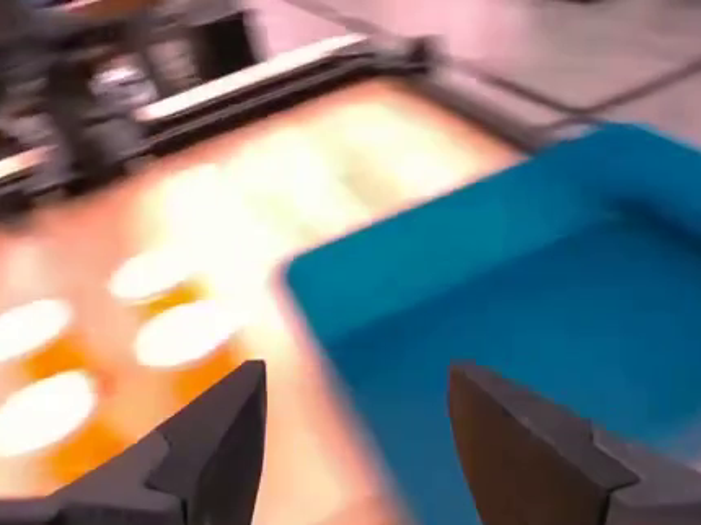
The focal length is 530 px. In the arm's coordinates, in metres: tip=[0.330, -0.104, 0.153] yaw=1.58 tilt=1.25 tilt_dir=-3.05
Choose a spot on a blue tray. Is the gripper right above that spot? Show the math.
Blue tray: at (621, 274)
Spot straight below the gripper: below the picture
Offset right in the picture ≈ 0.146 m
Offset up in the picture ≈ 0.191 m
Picture right, in the arm's axes = (cos(yaw), sin(yaw)) = (cos(1.58), sin(1.58)) = (-0.009, 1.000)
Picture up, in the arm's axes = (-sin(yaw), cos(yaw)) = (-1.000, -0.009)
Move = offset right × picture right + offset up × picture up = 0.146 × (-0.009, 1.000) + 0.191 × (-1.000, -0.009) = (-0.192, 0.144) m
Goal = tip + move = (0.330, -0.104) + (-0.192, 0.144) = (0.138, 0.040) m
Length of the move = √((-0.192)² + 0.144²) = 0.240 m
Lined up (within 0.02 m)? 0.240 ≥ 0.02, so no
